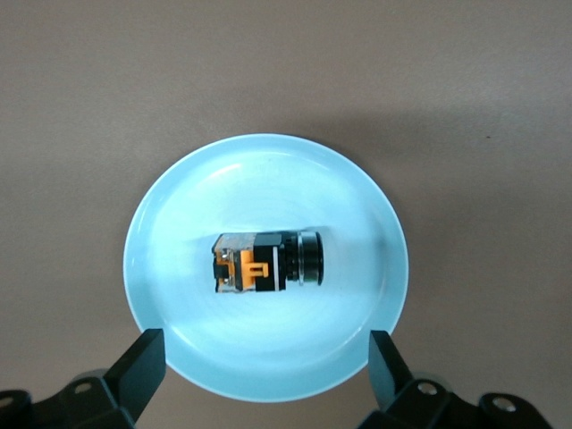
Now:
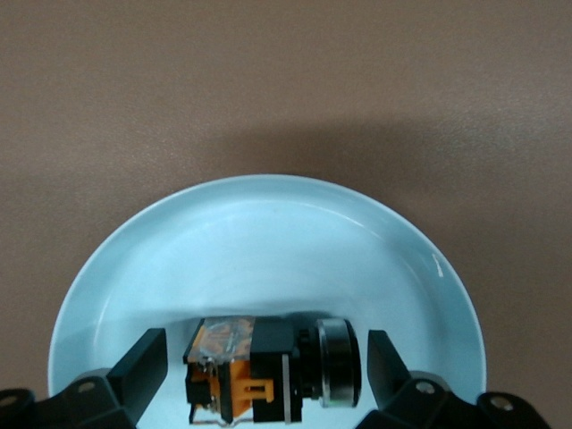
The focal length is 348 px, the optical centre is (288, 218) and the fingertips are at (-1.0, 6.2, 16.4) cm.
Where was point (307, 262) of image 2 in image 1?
[291, 195]
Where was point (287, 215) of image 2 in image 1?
[278, 163]
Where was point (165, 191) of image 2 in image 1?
[195, 147]
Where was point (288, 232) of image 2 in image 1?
[278, 175]
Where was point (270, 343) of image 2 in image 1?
[266, 241]
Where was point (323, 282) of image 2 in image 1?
[303, 210]
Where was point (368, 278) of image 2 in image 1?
[333, 206]
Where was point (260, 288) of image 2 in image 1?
[260, 213]
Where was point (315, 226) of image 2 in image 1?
[297, 170]
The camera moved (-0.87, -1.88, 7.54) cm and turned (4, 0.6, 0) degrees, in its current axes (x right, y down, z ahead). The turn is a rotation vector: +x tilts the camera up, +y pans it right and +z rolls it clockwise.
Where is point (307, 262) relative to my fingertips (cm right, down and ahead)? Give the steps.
In image 1: (291, 195)
Lens distortion: small
Without the rotation = (291, 195) rotated by (-4, -0.6, 0) degrees = (287, 219)
Disparity in y = 219 - 262 = -43 px
Pixels from centre = 219 - 218 = 1 px
Depth = (focal length * move down - pixels from centre * move ahead) / disparity = (348 * (-1.88) - 1 * 7.54) / (-43) = (-654.24 - 7.54) / (-43) = -661.78 / (-43) = 15.4 cm
Right of the camera = (x - centre x) * depth / focal length = (307 - 288) * 15.4 / 348 = 0.8 cm
Down from the camera = (y - centre y) * depth / focal length = (262 - 218) * 15.4 / 348 = 1.9 cm
From the fingertips = (right, down, depth) - fingertips = (0.8, 1.9, 15.4) - (-1.0, 6.2, 16.4) = (1.8, -4.3, -1.0) cm
Between the fingers? no
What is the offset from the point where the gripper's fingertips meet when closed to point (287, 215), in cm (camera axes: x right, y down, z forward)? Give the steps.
In image 1: (278, 163)
Lens distortion: small, but there's too little parallax to triangulate reliably
Depth ~ 14.6 cm
Right of the camera = (x - centre x) * depth / focal length = (287 - 288) * 14.6 / 348 = 0.0 cm
Down from the camera = (y - centre y) * depth / focal length = (215 - 218) * 14.6 / 348 = -0.1 cm
From the fingertips = (right, down, depth) - fingertips = (0.0, -0.1, 14.6) - (-1.0, 6.2, 16.4) = (1.0, -6.3, -1.8) cm
Between the fingers? no
